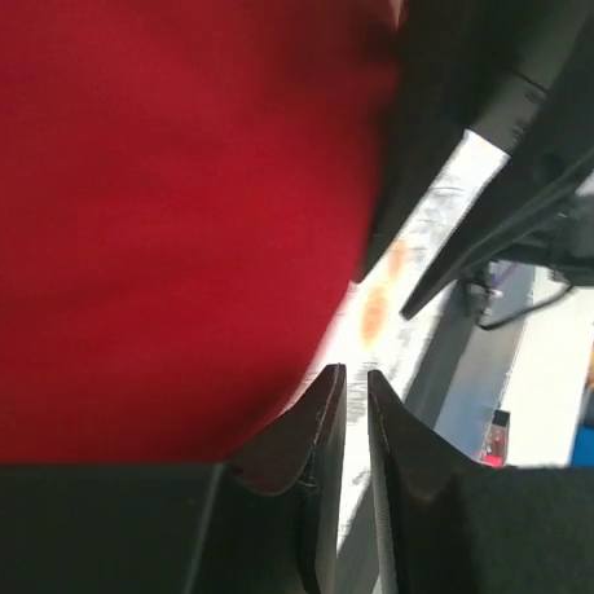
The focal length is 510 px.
Measure the sideways offset of the red cloth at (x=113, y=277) from the jaws. Use a full sentence.
=> In the left-right direction, the red cloth is displaced from the claw by 62 mm to the left.
In the direction the gripper is pointing, how far off is the red cloth? Use a full sentence.
=> The forward offset of the red cloth from the gripper's fingertips along the gripper's pointing direction is 9 mm.
